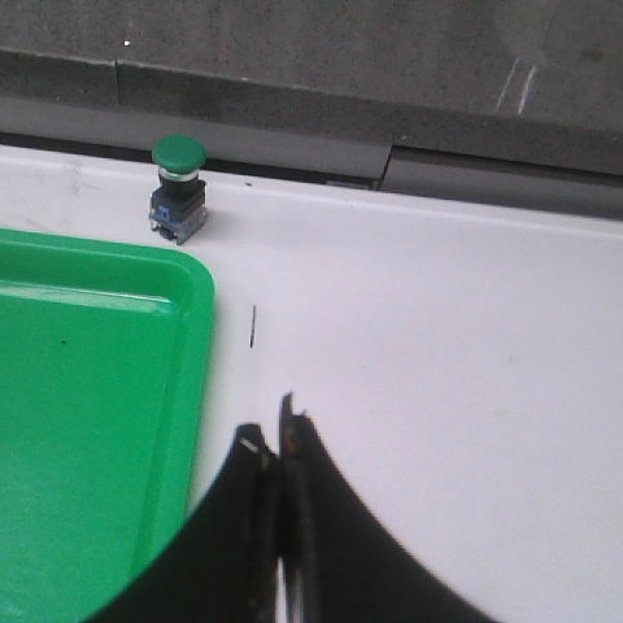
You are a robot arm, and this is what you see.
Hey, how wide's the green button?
3.7 cm
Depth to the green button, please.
44.8 cm
